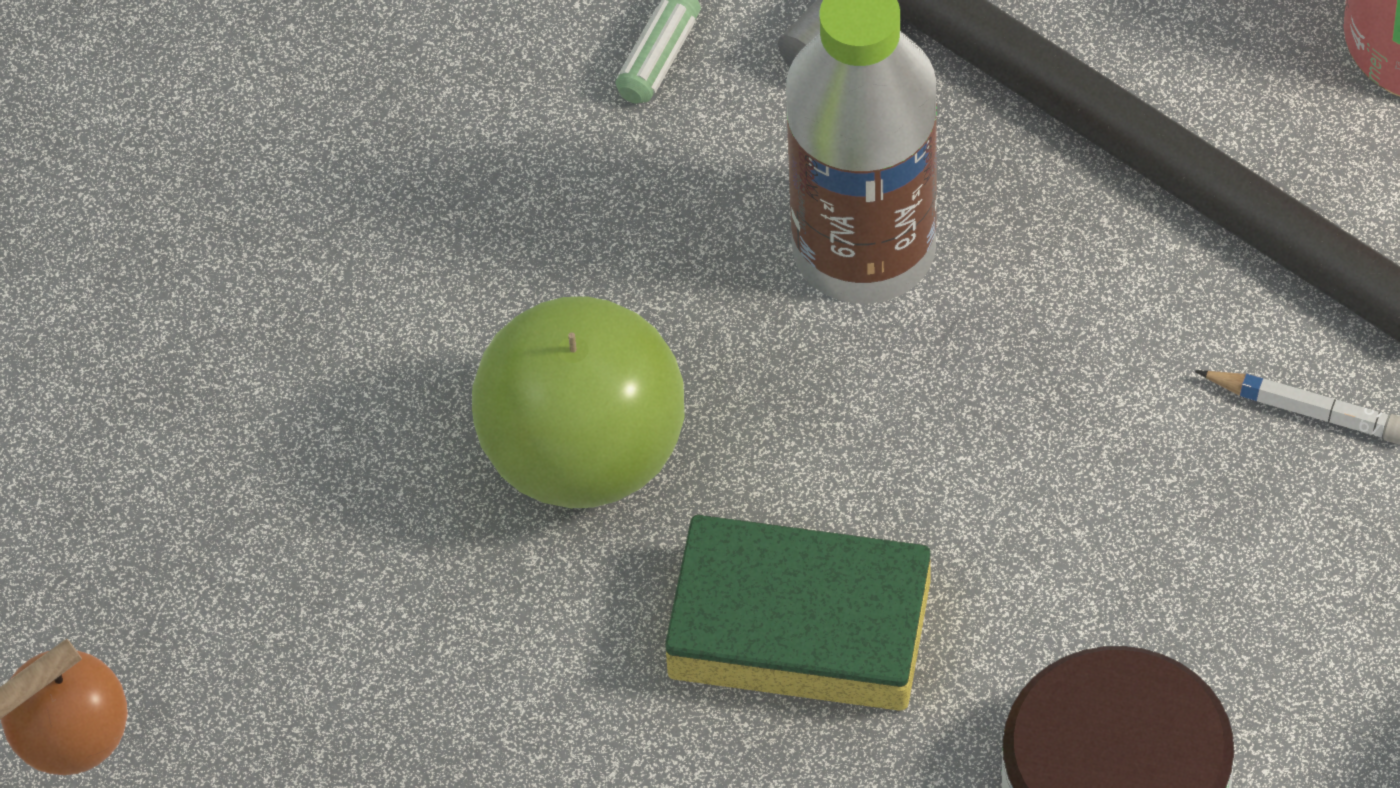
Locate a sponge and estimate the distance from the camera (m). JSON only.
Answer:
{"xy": [798, 612], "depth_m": 2.139}

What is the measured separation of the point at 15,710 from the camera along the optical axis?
192.2cm

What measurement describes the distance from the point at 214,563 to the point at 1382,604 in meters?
0.445

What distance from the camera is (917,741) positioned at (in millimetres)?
2137

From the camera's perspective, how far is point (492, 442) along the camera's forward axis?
2.158 m

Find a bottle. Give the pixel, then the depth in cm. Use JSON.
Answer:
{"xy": [862, 154], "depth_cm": 215.3}

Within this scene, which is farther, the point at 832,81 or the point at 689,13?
the point at 689,13

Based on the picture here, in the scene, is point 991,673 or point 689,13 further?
point 689,13

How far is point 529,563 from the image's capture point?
2.184 meters

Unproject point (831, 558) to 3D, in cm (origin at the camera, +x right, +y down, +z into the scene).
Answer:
(5.0, 6.2, 215.1)

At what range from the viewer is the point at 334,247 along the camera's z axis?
226.4cm

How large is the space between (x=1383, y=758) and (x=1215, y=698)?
0.072m

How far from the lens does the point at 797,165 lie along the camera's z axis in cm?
218.5

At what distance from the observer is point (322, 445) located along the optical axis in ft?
7.268

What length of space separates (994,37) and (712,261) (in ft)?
0.478

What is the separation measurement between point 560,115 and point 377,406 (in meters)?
0.153

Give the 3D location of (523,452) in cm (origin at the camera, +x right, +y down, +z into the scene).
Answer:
(-6.6, 2.2, 214.8)

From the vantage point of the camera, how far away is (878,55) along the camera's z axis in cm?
212.5
